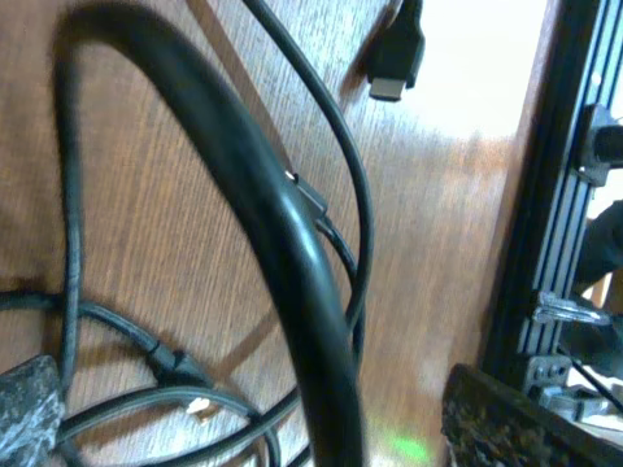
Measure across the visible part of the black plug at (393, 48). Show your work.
Actual size ≈ 2.3 cm
Edges: (374, 43), (422, 56)
Size in pixels = √((422 - 374)² + (56 - 43)²) = 50 px
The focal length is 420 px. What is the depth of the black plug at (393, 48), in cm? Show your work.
Depth = focal length · actual size / size in pixels = 420 · 2.3 / 50 = 19.3 cm
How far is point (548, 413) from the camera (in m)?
0.069
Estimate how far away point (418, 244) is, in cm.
24.0
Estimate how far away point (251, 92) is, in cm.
16.7
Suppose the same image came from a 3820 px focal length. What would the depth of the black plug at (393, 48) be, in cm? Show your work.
Depth = focal length · actual size / size in pixels = 3820 · 2.3 / 50 = 175.7 cm
